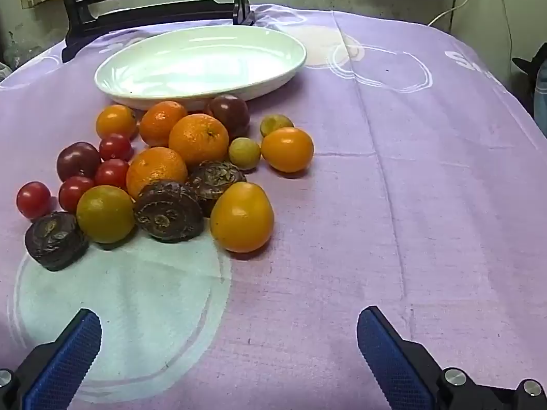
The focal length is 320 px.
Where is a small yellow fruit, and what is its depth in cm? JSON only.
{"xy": [244, 152], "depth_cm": 23.3}
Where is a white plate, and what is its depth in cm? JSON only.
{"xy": [187, 65], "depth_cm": 38.7}
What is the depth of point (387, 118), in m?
0.278
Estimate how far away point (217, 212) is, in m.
0.184
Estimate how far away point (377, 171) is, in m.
0.234
